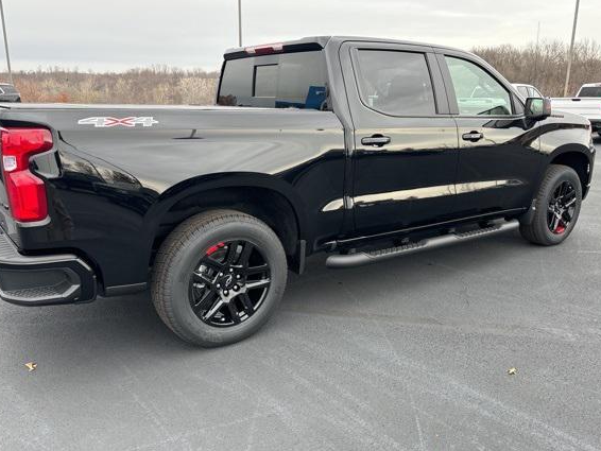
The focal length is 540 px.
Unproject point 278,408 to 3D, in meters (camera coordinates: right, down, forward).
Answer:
(-0.11, 0.94, 2.75)

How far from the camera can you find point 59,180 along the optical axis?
2676 mm

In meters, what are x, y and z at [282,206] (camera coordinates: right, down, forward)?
(-0.11, -0.13, 3.54)

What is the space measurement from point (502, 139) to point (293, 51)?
1.97m

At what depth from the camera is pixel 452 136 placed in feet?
13.8

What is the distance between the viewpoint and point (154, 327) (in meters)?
3.72

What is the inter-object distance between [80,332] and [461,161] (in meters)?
3.10

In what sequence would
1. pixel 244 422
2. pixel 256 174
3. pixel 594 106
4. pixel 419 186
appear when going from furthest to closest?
pixel 594 106, pixel 419 186, pixel 256 174, pixel 244 422

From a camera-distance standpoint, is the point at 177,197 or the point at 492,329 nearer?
the point at 177,197

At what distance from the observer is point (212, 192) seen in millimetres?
3277

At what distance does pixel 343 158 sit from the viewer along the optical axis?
3601 millimetres

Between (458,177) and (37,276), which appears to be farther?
(458,177)

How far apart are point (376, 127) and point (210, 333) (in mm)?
1780

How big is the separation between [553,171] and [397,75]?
2.23 metres

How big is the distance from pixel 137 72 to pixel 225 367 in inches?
2289

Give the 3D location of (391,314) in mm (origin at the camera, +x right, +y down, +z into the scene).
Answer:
(661, 649, 3903)

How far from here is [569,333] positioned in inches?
140

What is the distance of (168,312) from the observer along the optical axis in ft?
10.3

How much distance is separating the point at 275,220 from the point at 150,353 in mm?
1171

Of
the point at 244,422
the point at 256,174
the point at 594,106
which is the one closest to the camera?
the point at 244,422

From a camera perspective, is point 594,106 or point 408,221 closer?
point 408,221

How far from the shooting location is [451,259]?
17.0ft

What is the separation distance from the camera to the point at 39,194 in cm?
266
